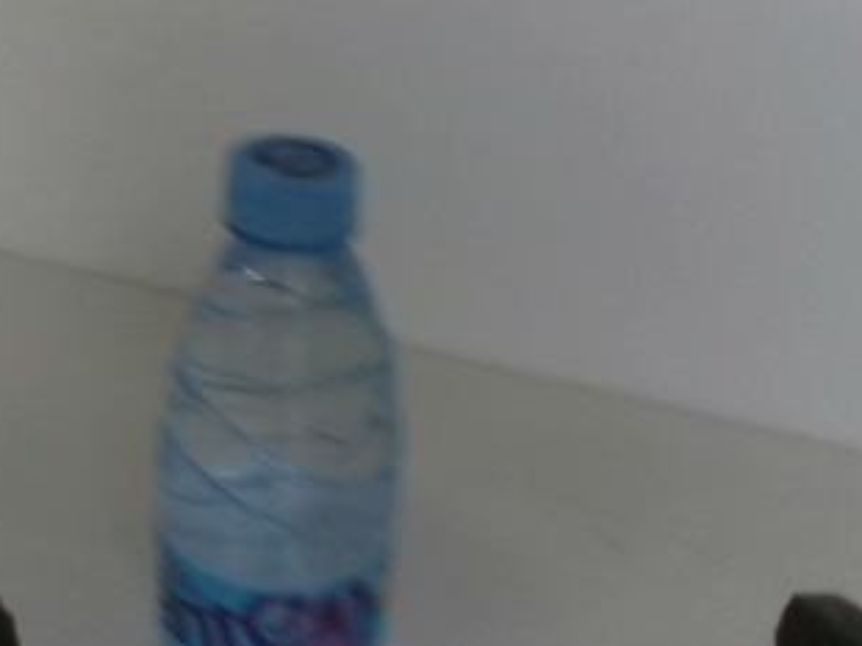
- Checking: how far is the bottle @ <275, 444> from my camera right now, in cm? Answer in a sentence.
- The bottle @ <275, 444> is at a depth of 31.0 centimeters.
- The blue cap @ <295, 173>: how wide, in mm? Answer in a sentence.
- The true width of the blue cap @ <295, 173> is 30 millimeters.
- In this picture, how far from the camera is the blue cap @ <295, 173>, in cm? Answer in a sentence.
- The camera sees the blue cap @ <295, 173> at a depth of 29.0 centimeters.
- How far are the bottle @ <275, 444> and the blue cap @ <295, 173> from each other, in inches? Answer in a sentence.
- The bottle @ <275, 444> and the blue cap @ <295, 173> are 2.7 inches apart.
